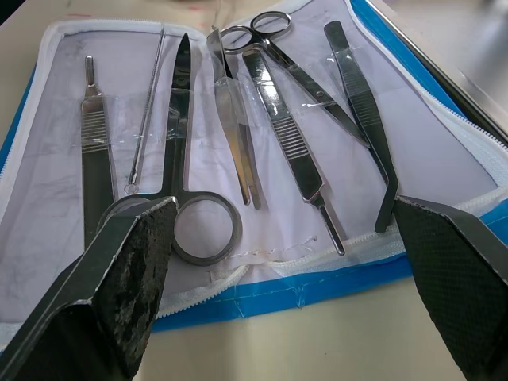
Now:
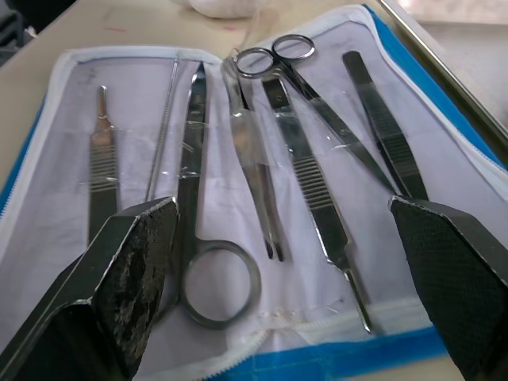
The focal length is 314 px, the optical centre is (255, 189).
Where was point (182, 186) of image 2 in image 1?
[169, 145]
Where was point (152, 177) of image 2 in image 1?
[141, 139]
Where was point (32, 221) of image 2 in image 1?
[30, 179]
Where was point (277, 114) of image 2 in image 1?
[257, 83]
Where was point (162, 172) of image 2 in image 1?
[150, 134]
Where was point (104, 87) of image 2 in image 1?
[92, 58]
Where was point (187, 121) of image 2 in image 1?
[173, 89]
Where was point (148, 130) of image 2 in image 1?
[136, 97]
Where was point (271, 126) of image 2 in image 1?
[252, 93]
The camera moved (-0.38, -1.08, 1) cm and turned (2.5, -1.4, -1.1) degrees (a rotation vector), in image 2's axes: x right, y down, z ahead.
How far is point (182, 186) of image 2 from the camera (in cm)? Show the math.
In image 1: (169, 145)
Lens distortion: small
Without the rotation = (169, 145) rotated by (-2.5, 1.4, 1.1) degrees = (178, 158)
Disparity in y = 158 - 186 = -28 px
Pixels from centre = 158 - 189 = -31 px
Depth = (focal length × move down - pixels from centre × move ahead) / disparity = (314 × (-1.08) - (-31) × 1) / (-28) = (-339.12 - (-31)) / (-28) = -308.12 / (-28) = 11.0 cm
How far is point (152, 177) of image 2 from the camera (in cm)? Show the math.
In image 1: (141, 139)
Lens distortion: small
Without the rotation = (141, 139) rotated by (-2.5, 1.4, 1.1) degrees = (151, 151)
Disparity in y = 151 - 177 = -26 px
Pixels from centre = 151 - 189 = -38 px
Depth = (focal length × move down - pixels from centre × move ahead) / disparity = (314 × (-1.08) - (-38) × 1) / (-26) = (-339.12 - (-38)) / (-26) = -301.12 / (-26) = 11.6 cm
